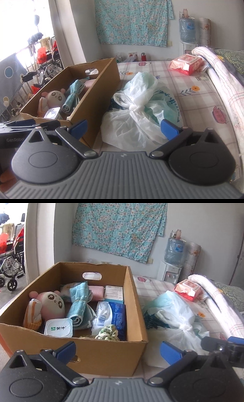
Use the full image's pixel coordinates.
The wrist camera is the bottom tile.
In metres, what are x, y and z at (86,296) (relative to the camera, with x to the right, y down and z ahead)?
(-0.103, -0.017, 0.368)

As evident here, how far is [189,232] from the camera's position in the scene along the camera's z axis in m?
1.625

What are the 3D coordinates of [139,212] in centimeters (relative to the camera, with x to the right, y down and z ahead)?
(26.4, -135.8, 162.0)

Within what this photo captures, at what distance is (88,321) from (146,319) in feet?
0.487

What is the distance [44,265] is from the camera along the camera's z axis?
136.8cm

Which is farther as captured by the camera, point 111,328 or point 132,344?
point 111,328

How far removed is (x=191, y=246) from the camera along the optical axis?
1650 millimetres

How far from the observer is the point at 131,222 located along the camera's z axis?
170.4cm

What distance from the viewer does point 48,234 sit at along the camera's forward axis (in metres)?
1.156

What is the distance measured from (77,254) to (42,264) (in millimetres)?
640

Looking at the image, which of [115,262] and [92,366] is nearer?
[92,366]

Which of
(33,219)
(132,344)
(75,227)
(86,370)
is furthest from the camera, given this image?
(75,227)

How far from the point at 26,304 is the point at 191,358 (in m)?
0.361

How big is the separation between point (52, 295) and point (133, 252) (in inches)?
70.64

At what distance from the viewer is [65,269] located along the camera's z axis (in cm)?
49.7

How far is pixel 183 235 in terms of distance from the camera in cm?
166.7

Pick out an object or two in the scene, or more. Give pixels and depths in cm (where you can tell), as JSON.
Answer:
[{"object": "green scrunchie", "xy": [107, 334], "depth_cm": 27.2}, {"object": "pink wipes pack", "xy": [96, 293], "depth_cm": 44.8}, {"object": "water dispenser", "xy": [173, 260]}, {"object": "pink plush toy", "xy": [52, 304], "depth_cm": 30.7}, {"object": "yoghurt cup", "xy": [59, 328], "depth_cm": 25.6}, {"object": "rolled teal towel", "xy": [80, 306], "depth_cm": 33.3}]

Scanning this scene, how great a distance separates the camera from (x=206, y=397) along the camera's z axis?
0.038 m
